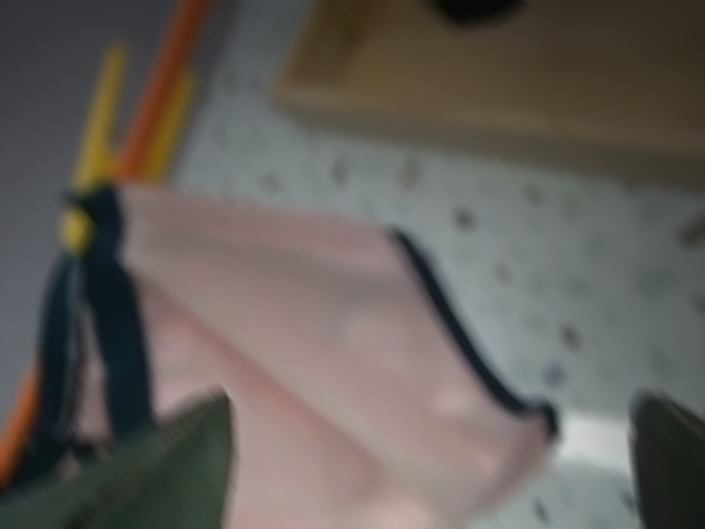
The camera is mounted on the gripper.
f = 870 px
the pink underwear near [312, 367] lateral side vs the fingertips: left
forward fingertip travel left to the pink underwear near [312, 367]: 0.087 m
